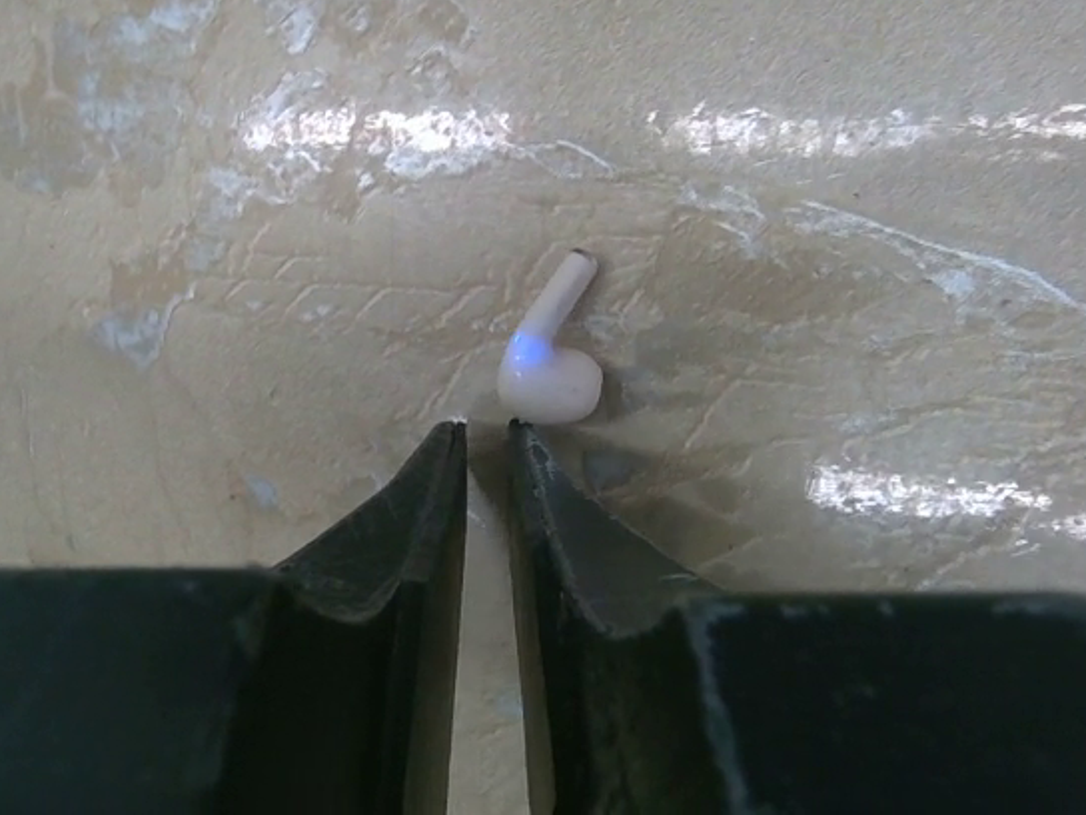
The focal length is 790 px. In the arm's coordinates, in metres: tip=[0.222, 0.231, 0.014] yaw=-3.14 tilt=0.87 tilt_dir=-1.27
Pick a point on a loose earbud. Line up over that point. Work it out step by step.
Loose earbud: at (549, 372)
Spot straight below the gripper: (491, 439)
Offset right in the image ≈ 0.012 m
Offset up in the image ≈ 0.014 m
Image right, in the arm's axes = (cos(yaw), sin(yaw)) = (cos(-3.14), sin(-3.14)) = (-1.000, -0.002)
Image up, in the arm's axes = (-sin(yaw), cos(yaw)) = (0.002, -1.000)
Move = offset right * image right + offset up * image up = 0.012 * (-1.000, -0.002) + 0.014 * (0.002, -1.000) = (-0.012, -0.014) m
New position = tip + move = (0.222, 0.231) + (-0.012, -0.014) = (0.210, 0.217) m
Length of the move = sqrt((-0.012)^2 + (-0.014)^2) = 0.018 m
Lined up already (within 0.02 m)? 0.018 < 0.02, so yes
